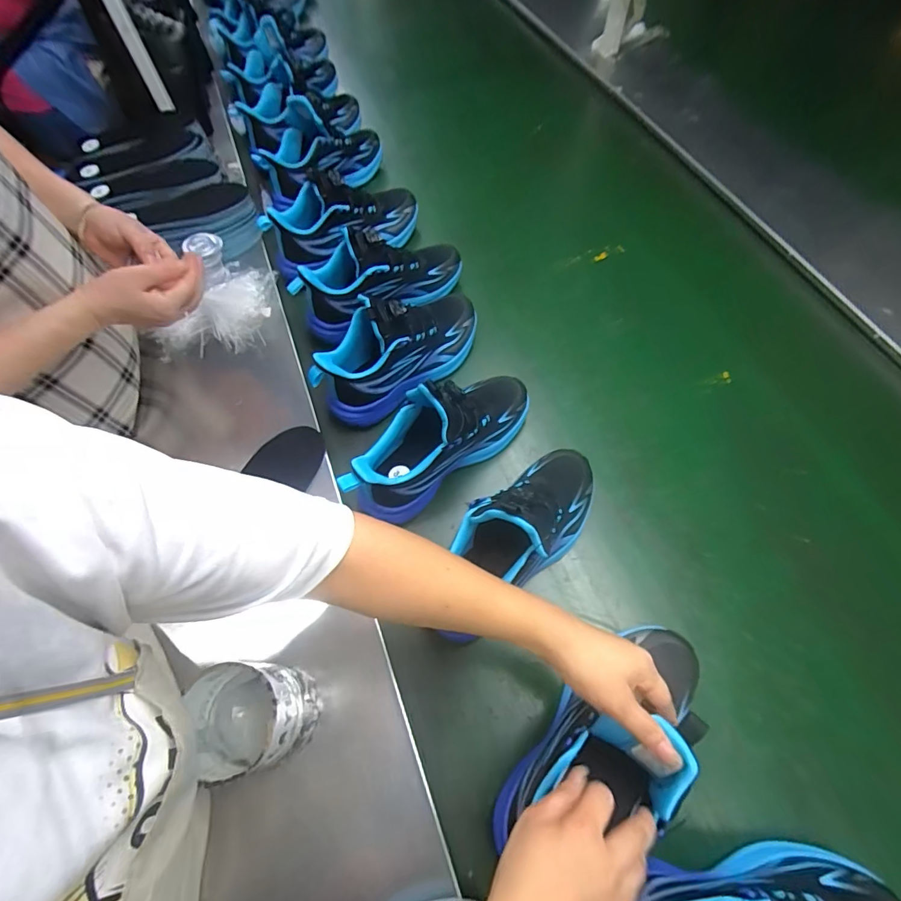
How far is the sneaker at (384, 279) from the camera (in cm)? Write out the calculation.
Edge pixels: (308, 319), (459, 251)
Physical span across the view ≈ 23.4 cm
Span in pixels = √((459 − 308)² + (319 − 251)²) = 166 px
Focal length ≈ 450 px
Depth = focal length × physical span / span in pixels = 450 × 23.4 / 166 = 63.4 cm
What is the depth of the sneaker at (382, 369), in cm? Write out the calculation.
Edge pixels: (328, 407), (474, 308)
Physical span across the view ≈ 23.4 cm
Span in pixels = √((474 − 328)² + (407 − 308)²) = 176 px
Depth = focal length × physical span / span in pixels = 450 × 23.4 / 176 = 59.8 cm
